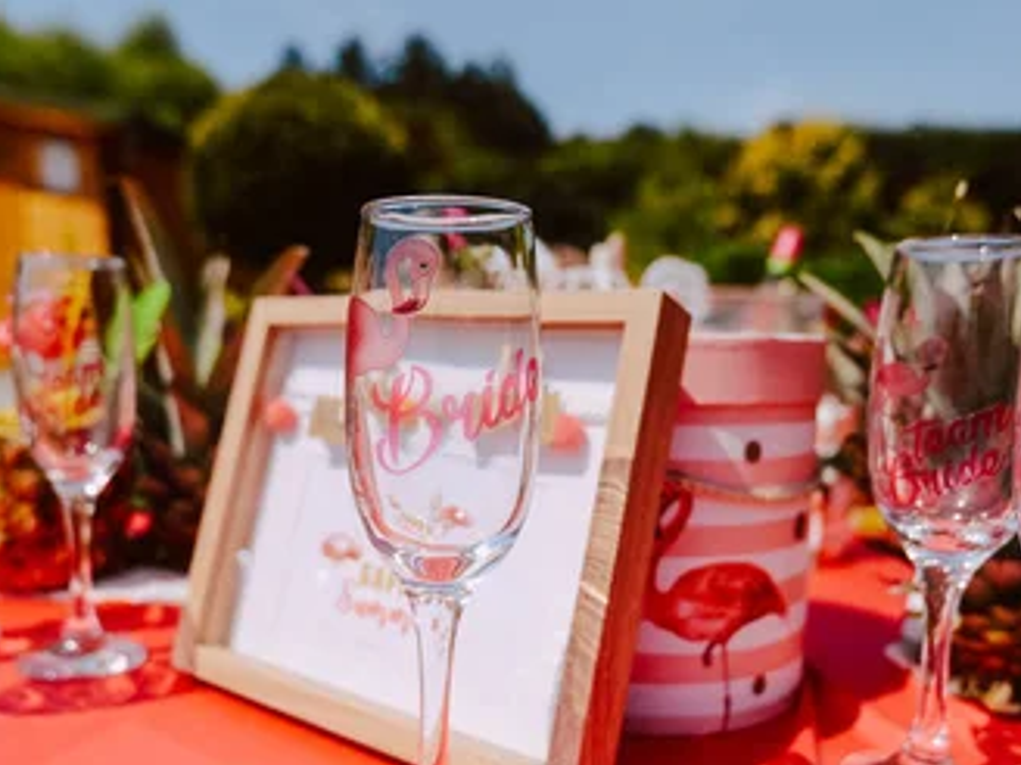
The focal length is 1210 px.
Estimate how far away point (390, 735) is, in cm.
39.1
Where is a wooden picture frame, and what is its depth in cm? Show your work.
Pixel: (564, 551)
Opposite edges: (191, 583), (658, 514)
Size in pixels = sqrt((658 - 191)^2 + (583 - 514)^2) = 472 px
Physical size: about 14.1 cm
Distance from the camera = focal length * physical size / size in pixels = 1210 * 14.1 / 472 = 36.1 cm
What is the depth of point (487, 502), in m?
0.311
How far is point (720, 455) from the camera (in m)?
0.400
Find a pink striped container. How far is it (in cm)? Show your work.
Pixel: (733, 539)
Opposite edges: (701, 732), (764, 337)
Size in pixels = sqrt((764 - 701)^2 + (732 - 337)^2) = 400 px
Physical size: about 13.5 cm
Distance from the camera = focal length * physical size / size in pixels = 1210 * 13.5 / 400 = 40.8 cm
